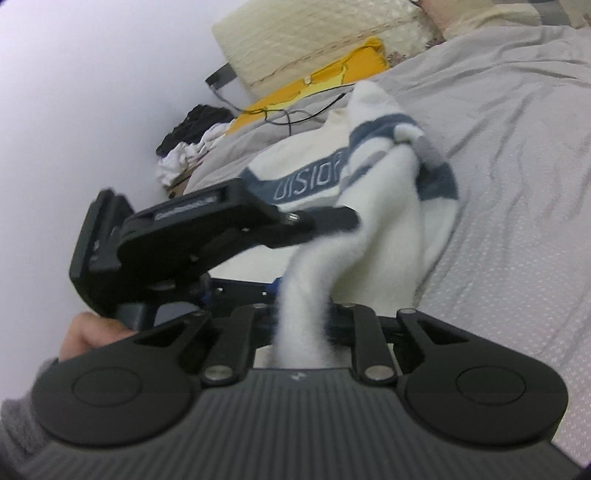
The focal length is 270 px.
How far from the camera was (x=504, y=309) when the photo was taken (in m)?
0.156

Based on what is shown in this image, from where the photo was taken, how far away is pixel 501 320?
152 millimetres

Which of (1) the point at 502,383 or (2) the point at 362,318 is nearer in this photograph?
(1) the point at 502,383

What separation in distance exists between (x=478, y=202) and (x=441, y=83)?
1.332 feet

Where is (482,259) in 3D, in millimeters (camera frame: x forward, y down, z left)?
(195, 27, -155)

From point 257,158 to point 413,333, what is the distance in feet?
1.759

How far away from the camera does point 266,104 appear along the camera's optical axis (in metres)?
0.947

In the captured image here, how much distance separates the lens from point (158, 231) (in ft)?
0.393

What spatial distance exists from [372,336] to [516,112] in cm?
44.6

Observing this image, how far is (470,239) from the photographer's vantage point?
0.213 m

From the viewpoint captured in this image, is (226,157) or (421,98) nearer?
(421,98)

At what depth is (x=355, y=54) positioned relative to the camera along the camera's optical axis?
2.722 feet

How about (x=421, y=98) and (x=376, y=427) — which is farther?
(x=421, y=98)

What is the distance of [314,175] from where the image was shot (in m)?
0.425

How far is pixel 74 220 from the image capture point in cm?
76.7

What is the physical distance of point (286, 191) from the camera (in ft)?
1.455

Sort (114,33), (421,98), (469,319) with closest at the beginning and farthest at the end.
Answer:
1. (469,319)
2. (421,98)
3. (114,33)

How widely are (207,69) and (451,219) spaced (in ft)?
4.463

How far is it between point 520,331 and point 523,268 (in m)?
0.056

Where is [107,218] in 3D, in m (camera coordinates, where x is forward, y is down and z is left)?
(0.169, -0.007, 0.144)

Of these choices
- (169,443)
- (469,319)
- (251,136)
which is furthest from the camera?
(251,136)

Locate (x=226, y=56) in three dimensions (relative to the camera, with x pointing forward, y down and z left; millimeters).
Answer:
(1027, -772, 331)

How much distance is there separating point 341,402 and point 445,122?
46.7 cm
